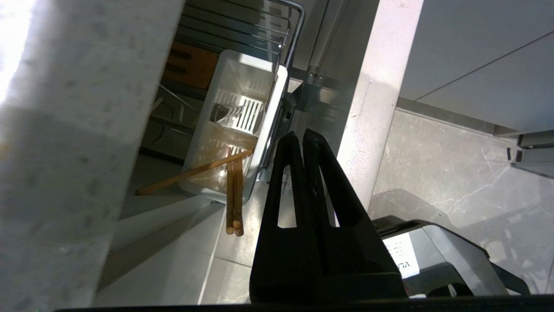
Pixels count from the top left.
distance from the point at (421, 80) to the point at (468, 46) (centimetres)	17
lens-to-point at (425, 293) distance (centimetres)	63
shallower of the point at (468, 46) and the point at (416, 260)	point at (468, 46)
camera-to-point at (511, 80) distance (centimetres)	57
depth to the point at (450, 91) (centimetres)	68
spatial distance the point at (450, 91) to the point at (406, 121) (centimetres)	21
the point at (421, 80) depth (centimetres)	65
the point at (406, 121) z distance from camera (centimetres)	88
